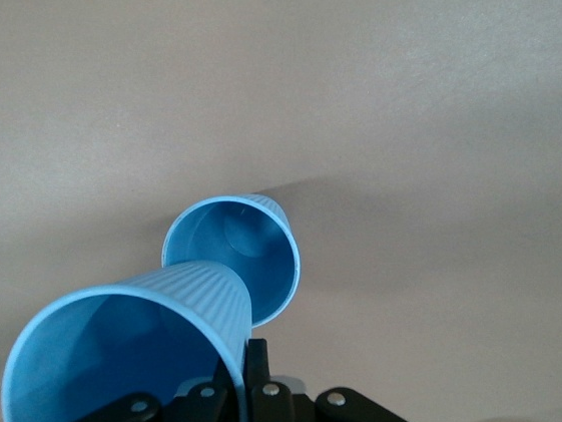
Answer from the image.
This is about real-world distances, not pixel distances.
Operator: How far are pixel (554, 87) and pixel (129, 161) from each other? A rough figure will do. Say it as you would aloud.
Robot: thirteen inches
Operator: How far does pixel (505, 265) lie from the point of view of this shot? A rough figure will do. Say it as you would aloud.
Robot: thirteen inches
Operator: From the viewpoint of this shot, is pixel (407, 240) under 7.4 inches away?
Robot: nope
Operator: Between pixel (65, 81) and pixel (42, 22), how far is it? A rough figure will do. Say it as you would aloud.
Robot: two inches
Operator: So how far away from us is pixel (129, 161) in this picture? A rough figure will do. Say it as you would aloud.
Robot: thirteen inches
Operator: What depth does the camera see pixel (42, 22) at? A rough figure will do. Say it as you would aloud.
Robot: twelve inches
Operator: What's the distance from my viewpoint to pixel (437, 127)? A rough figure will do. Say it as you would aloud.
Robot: twelve inches
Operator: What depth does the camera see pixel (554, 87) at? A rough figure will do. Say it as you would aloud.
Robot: twelve inches
